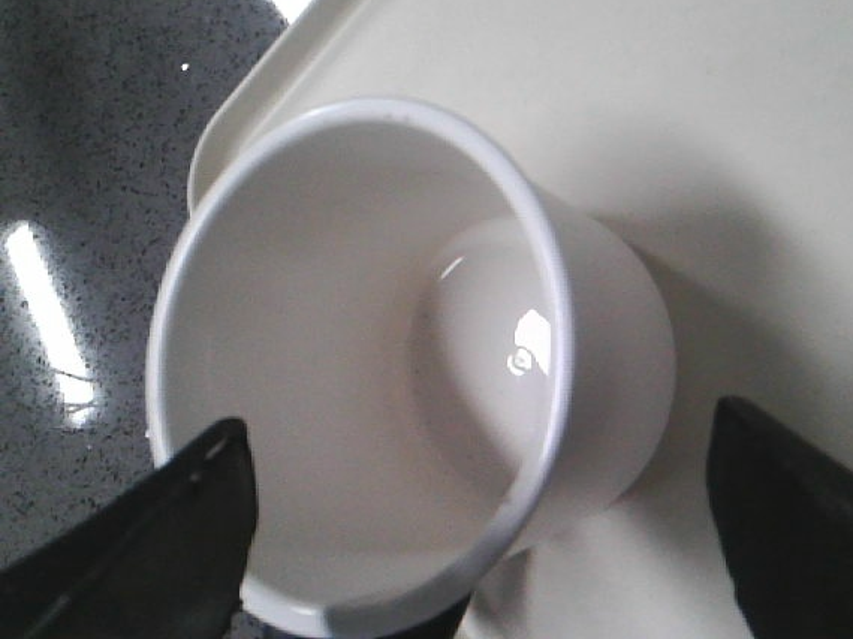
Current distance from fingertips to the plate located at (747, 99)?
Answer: The plate is 0.126 metres away.
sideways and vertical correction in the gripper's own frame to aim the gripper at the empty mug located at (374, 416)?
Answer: Move 0.031 metres left and 0.040 metres down.
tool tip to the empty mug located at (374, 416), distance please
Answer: Approximately 0.091 metres.
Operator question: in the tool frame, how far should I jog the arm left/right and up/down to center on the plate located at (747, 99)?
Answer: Go 0.067 metres right and 0.043 metres up.
